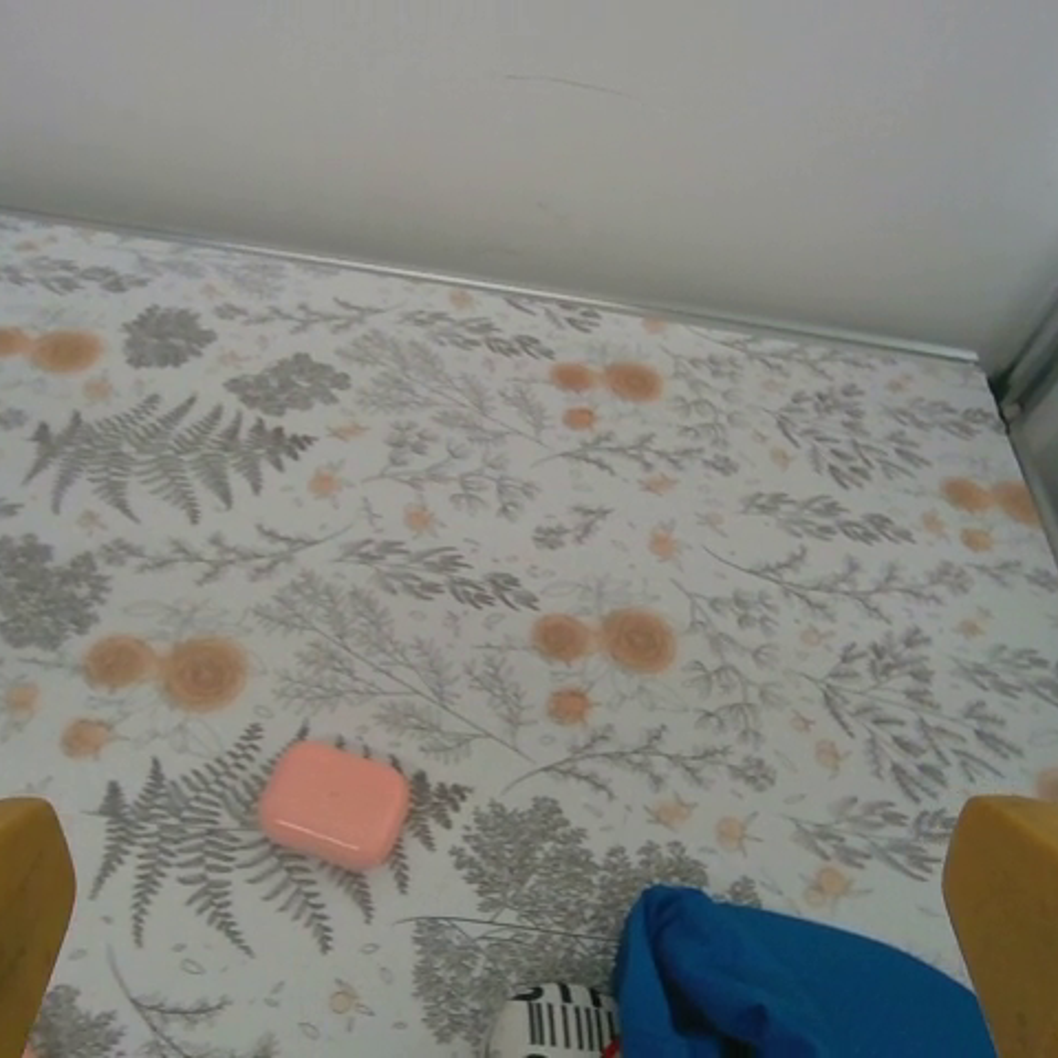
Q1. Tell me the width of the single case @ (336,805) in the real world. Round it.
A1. 2 inches

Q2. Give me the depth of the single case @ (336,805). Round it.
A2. 14 inches

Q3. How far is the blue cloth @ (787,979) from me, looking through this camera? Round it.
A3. 13 inches

